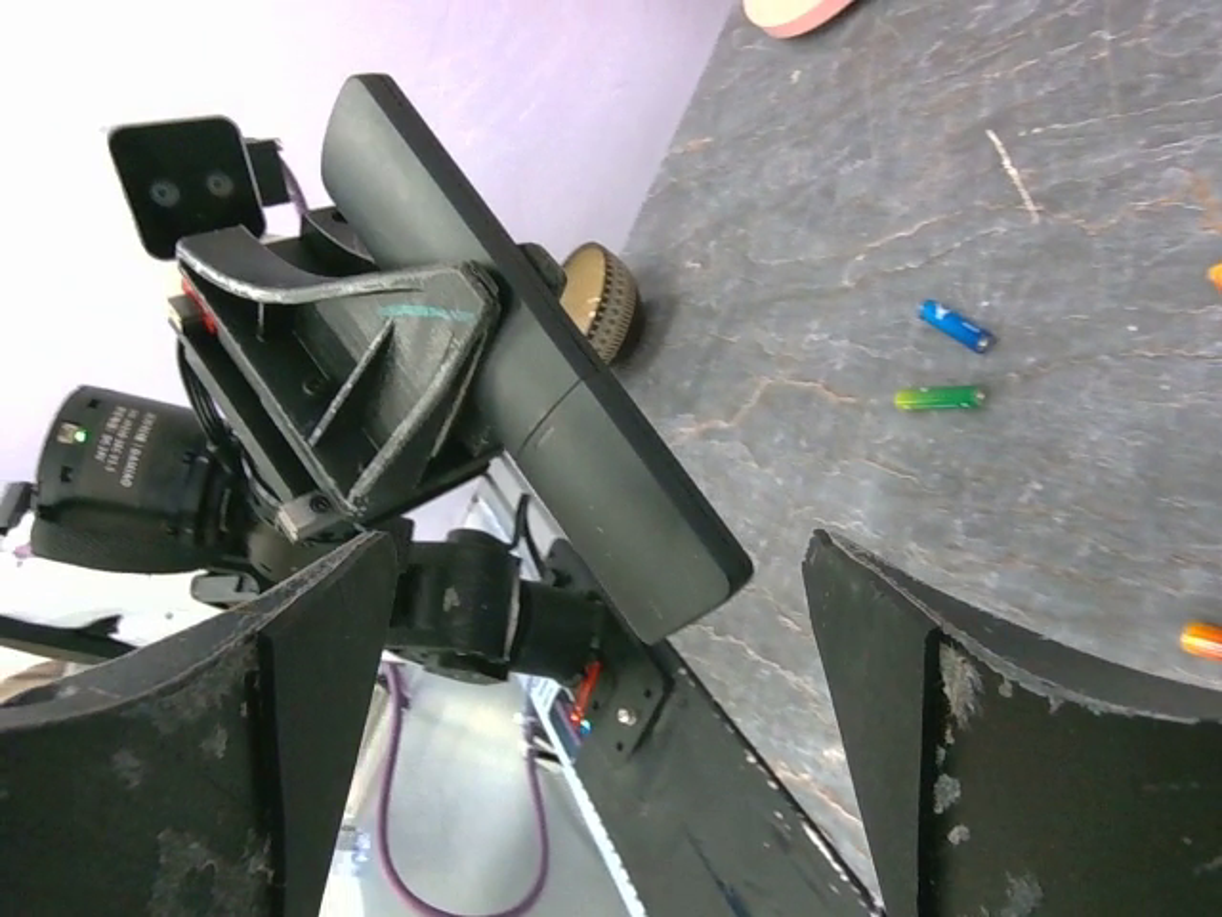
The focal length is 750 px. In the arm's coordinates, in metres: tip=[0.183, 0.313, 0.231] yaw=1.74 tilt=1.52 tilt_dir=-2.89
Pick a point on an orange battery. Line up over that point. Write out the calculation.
Orange battery: pixel (1198, 639)
Going straight down, the gripper lands at: (677, 575)
Error right in the picture ≈ 0.032 m
Error up in the picture ≈ 0.015 m, ignoring height (the point only appears below the landing spot because of the viewpoint)
Picture right, in the arm's axes = (cos(yaw), sin(yaw)) = (cos(1.74), sin(1.74)) = (-0.168, 0.986)
Picture up, in the arm's axes = (-sin(yaw), cos(yaw)) = (-0.986, -0.168)
Move = error right × picture right + error up × picture up = 0.032 × (-0.168, 0.986) + 0.015 × (-0.986, -0.168) = (-0.020, 0.029) m
New position = tip + move = (0.183, 0.313) + (-0.020, 0.029) = (0.163, 0.342) m
Distance to move = √((-0.020)² + 0.029²) = 0.035 m
Lined up already (within 0.02 m)? 0.035 ≥ 0.02, so no
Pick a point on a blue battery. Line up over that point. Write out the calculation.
Blue battery: pixel (936, 314)
Going straight down, the gripper lands at: (677, 575)
Error right in the picture ≈ -0.009 m, ignoring height (the point only appears right of the landing spot because of the viewpoint)
Error up in the picture ≈ 0.187 m
Picture right, in the arm's axes = (cos(yaw), sin(yaw)) = (cos(1.74), sin(1.74)) = (-0.168, 0.986)
Picture up, in the arm's axes = (-sin(yaw), cos(yaw)) = (-0.986, -0.168)
Move = error right × picture right + error up × picture up = -0.009 × (-0.168, 0.986) + 0.187 × (-0.986, -0.168) = (-0.183, -0.040) m
New position = tip + move = (0.183, 0.313) + (-0.183, -0.040) = (0.000, 0.273) m
Distance to move = √((-0.183)² + (-0.040)²) = 0.187 m
Lined up already (within 0.02 m)? 0.187 ≥ 0.02, so no
